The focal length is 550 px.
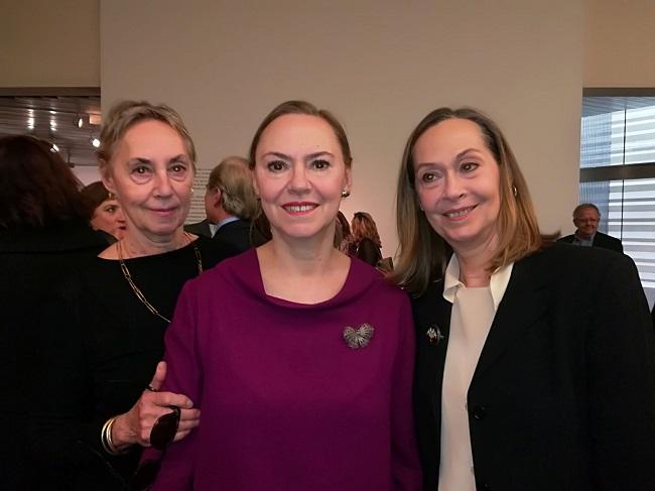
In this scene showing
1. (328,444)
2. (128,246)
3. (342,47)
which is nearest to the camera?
(328,444)

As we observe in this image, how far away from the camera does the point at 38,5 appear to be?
586cm

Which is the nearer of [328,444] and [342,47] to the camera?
[328,444]

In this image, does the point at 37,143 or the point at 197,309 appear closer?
the point at 197,309

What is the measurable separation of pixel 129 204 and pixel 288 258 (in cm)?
50

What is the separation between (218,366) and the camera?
55.1 inches

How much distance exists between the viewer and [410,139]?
1.68m

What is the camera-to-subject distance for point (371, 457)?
1408 millimetres

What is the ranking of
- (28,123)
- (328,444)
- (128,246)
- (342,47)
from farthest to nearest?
(28,123), (342,47), (128,246), (328,444)

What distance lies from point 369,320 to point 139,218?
74 centimetres

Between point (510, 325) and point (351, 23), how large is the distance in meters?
4.71

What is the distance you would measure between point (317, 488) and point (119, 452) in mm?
551

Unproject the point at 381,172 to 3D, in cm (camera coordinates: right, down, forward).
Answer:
(55, -73, 557)

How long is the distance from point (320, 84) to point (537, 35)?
2.16 meters

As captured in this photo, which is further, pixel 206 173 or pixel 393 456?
pixel 206 173

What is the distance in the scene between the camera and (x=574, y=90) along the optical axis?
5.35 m

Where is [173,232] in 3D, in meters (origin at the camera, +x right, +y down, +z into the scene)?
(-0.47, -0.04, 1.69)

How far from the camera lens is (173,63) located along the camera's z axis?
5.53m

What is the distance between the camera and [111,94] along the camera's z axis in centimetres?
562

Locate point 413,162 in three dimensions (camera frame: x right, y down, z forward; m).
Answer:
(0.26, -0.25, 1.65)

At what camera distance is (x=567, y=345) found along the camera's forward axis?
4.40ft

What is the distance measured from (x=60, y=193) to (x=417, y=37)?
4.39 metres

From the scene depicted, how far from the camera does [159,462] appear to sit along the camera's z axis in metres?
1.45
